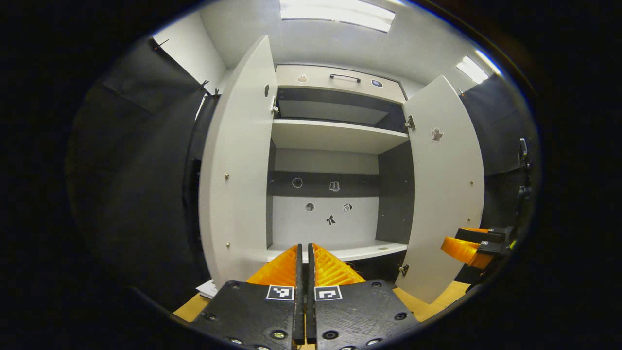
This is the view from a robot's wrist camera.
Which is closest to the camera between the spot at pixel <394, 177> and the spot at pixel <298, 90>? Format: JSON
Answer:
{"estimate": "spot at pixel <298, 90>"}
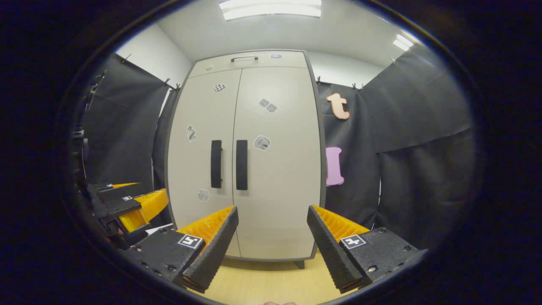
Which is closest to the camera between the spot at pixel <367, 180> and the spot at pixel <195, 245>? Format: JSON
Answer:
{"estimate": "spot at pixel <195, 245>"}
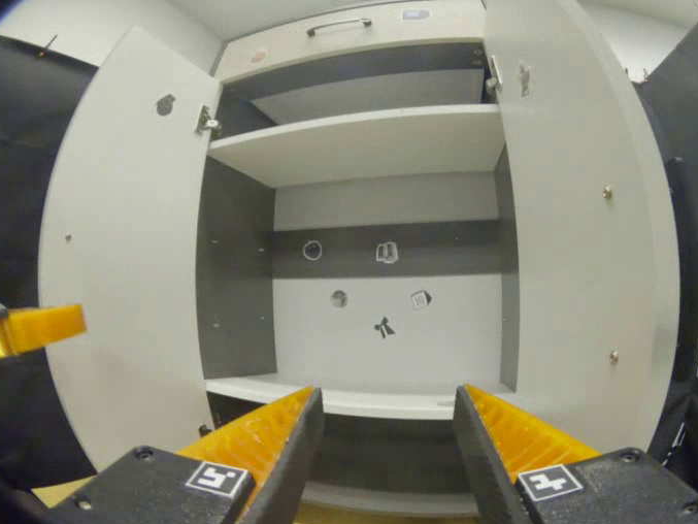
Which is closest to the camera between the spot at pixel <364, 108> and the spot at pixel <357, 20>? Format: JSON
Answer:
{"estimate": "spot at pixel <357, 20>"}
